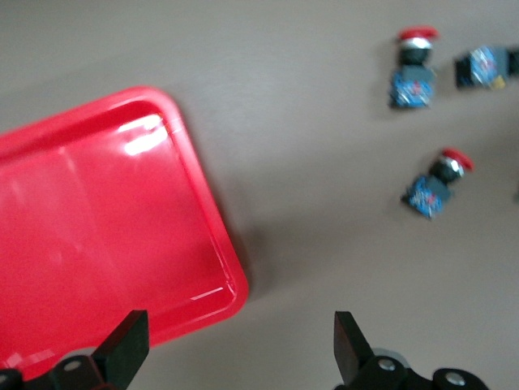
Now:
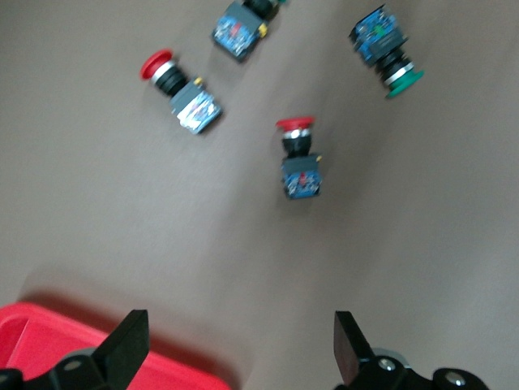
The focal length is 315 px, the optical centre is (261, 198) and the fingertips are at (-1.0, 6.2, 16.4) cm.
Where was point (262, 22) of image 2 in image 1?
[503, 76]
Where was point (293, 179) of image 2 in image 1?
[424, 192]
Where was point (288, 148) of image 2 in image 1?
[436, 168]
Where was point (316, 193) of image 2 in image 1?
[430, 218]
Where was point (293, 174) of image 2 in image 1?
[427, 189]
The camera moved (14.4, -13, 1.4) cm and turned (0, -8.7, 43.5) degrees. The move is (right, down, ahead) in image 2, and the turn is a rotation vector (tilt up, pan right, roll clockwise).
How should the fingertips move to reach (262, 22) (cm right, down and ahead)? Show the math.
In image 1: (503, 76)
Lens distortion: small
Without the rotation = (503, 76) rotated by (0, 8.7, -43.5) degrees = (407, -102)
Parallax in x = 407 - 262 = 145 px
Pixels from centre = 407 - 261 = 146 px
Depth = (focal length * move right - pixels from centre * move ahead) / parallax = (315 * 14.4 - 146 * 1.4) / 145 = (4536 - 204.4) / 145 = 4331.6 / 145 = 29.9 cm
Right of the camera = (x - centre x) * depth / focal length = (262 - 261) * 29.9 / 315 = 0.1 cm
Down from the camera = (y - centre y) * depth / focal length = (22 - 198) * 29.9 / 315 = -16.7 cm
From the fingertips = (right, down, depth) - fingertips = (0.1, -16.7, 29.9) - (-1.0, 6.2, 16.4) = (1.1, -22.9, 13.5) cm
Between the fingers? no
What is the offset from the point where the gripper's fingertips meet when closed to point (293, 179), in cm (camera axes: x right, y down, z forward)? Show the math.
In image 1: (424, 192)
Lens distortion: small
Without the rotation = (424, 192) rotated by (0, 8.7, -43.5) degrees = (430, 53)
Parallax in x = 430 - 293 = 137 px
Pixels from centre = 430 - 261 = 169 px
Depth = (focal length * move right - pixels from centre * move ahead) / parallax = (315 * 14.4 - 169 * 1.4) / 137 = (4536 - 236.6) / 137 = 4299.4 / 137 = 31.4 cm
Right of the camera = (x - centre x) * depth / focal length = (293 - 261) * 31.4 / 315 = 3.2 cm
Down from the camera = (y - centre y) * depth / focal length = (179 - 198) * 31.4 / 315 = -1.9 cm
From the fingertips = (right, down, depth) - fingertips = (3.2, -1.9, 31.4) - (-1.0, 6.2, 16.4) = (4.2, -8.1, 15.0) cm
Between the fingers? no
